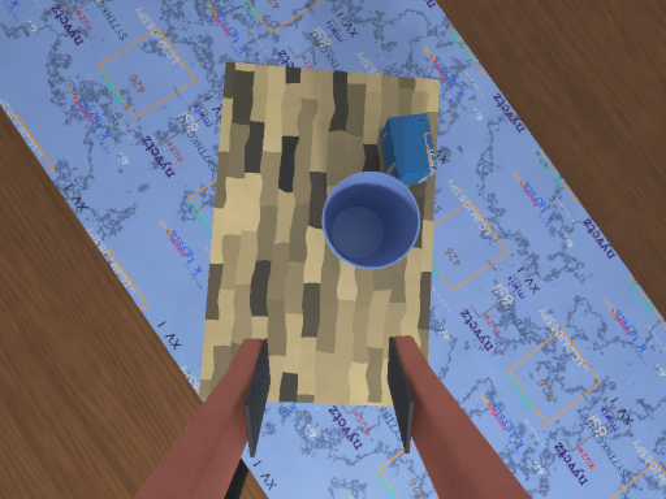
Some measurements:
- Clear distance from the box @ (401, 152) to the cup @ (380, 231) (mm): 26 mm
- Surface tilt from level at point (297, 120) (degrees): 0°
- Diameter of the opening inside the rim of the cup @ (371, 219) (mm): 84 mm
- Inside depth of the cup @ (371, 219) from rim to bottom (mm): 102 mm
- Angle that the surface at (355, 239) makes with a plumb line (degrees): 90°
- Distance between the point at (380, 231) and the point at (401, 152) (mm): 94 mm
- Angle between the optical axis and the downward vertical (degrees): 4°
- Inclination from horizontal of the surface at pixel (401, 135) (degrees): 0°
